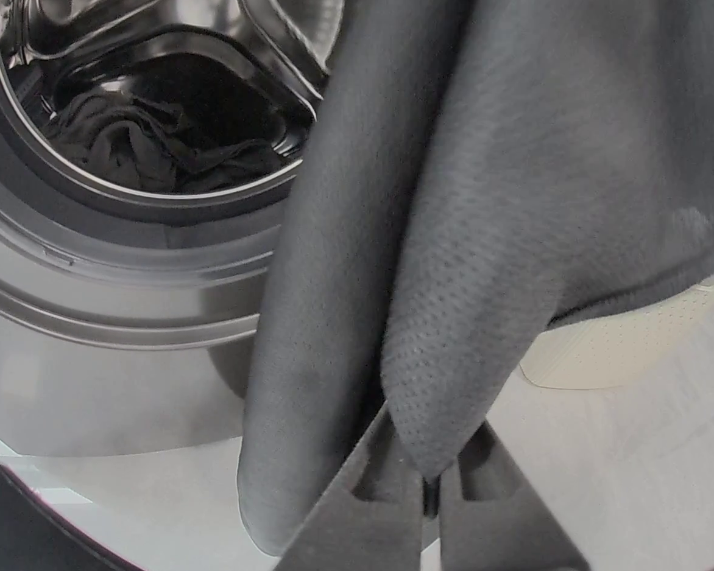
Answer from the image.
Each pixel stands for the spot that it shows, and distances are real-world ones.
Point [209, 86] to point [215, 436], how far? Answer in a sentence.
A string stretched from point [209, 86] to point [215, 436] would measure 45 centimeters.
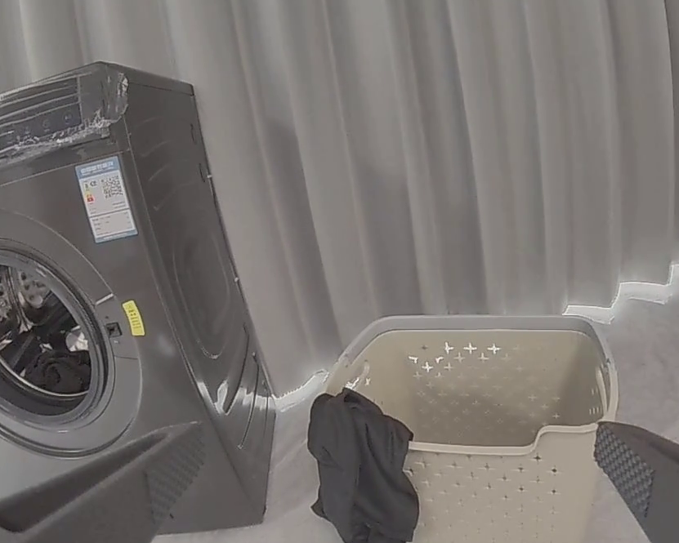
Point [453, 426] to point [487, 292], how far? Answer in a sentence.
A string stretched from point [453, 426] to point [487, 292] would measure 43 centimeters.
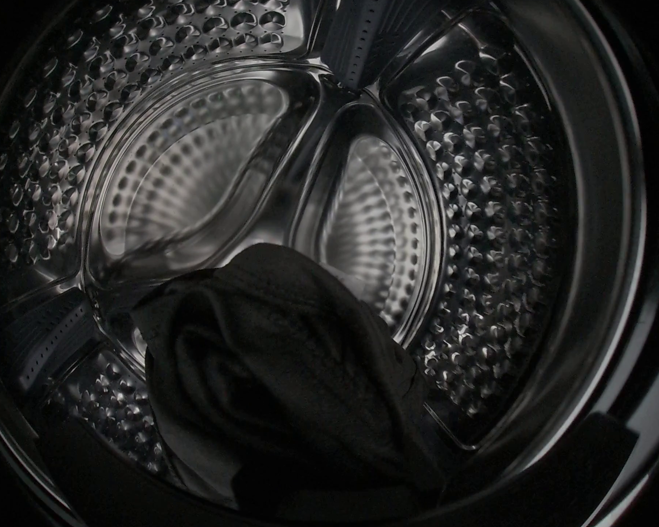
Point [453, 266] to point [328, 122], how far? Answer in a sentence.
A string stretched from point [453, 266] to point [328, 122] would measure 25 centimeters.
